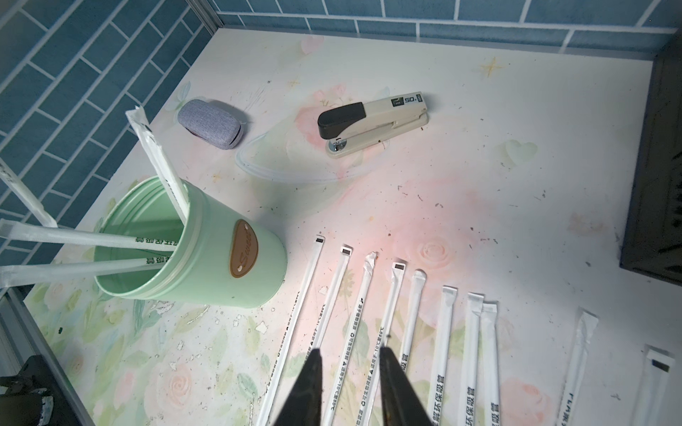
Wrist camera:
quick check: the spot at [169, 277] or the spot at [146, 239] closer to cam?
spot at [169, 277]
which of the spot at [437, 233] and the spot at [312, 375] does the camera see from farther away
spot at [437, 233]
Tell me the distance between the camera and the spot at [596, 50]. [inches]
12.6
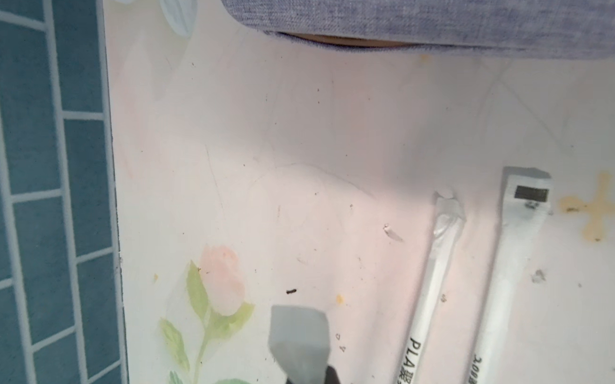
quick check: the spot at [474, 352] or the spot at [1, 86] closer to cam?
spot at [474, 352]
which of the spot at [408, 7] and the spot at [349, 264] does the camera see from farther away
spot at [349, 264]
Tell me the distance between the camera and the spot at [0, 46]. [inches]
8.9
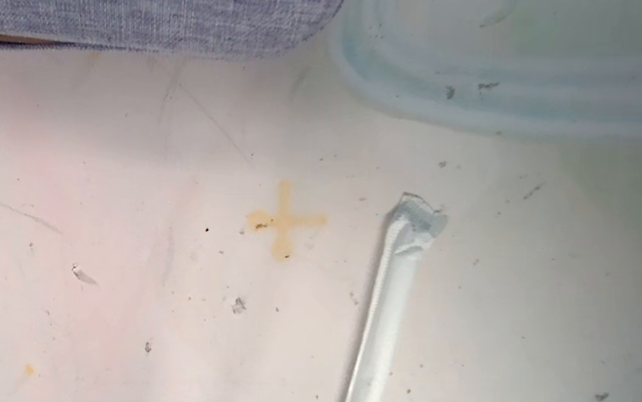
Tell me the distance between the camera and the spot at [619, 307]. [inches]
6.9
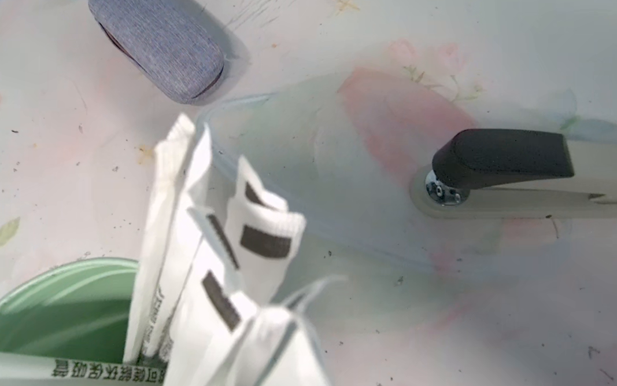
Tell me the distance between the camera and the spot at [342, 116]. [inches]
12.8
